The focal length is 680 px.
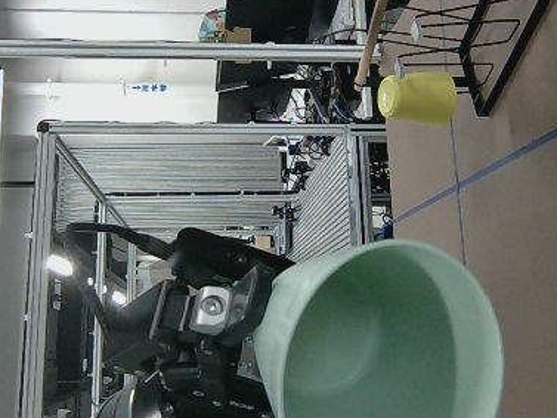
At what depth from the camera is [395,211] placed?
4.817 ft

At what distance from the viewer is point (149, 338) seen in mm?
324

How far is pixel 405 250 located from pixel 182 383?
14.8 centimetres

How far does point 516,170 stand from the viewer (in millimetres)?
879

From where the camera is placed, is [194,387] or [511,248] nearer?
[194,387]

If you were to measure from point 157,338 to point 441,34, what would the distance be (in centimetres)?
94.4

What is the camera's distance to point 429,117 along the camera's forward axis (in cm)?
89.1

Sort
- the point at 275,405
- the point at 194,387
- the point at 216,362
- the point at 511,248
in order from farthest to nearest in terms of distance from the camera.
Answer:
the point at 511,248 → the point at 194,387 → the point at 216,362 → the point at 275,405

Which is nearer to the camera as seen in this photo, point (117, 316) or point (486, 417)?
point (486, 417)

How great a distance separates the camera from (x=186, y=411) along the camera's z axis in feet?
1.253

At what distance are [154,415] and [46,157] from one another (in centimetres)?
184.3

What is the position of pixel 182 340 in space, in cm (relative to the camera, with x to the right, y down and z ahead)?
(-4.5, 6.1, 32.3)

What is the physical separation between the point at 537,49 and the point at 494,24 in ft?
0.410

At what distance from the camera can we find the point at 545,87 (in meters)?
0.787

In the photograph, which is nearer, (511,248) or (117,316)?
(117,316)

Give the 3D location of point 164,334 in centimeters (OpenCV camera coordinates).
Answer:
(-5.2, 5.7, 31.8)

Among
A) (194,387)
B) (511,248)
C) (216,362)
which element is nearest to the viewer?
(216,362)

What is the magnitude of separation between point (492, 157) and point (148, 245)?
638 mm

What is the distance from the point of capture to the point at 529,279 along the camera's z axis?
85.7cm

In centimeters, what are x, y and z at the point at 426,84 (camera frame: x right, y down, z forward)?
(19.2, -16.1, 87.5)

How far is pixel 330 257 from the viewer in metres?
0.263

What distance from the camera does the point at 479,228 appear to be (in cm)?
101.2

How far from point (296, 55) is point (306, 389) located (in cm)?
124.3
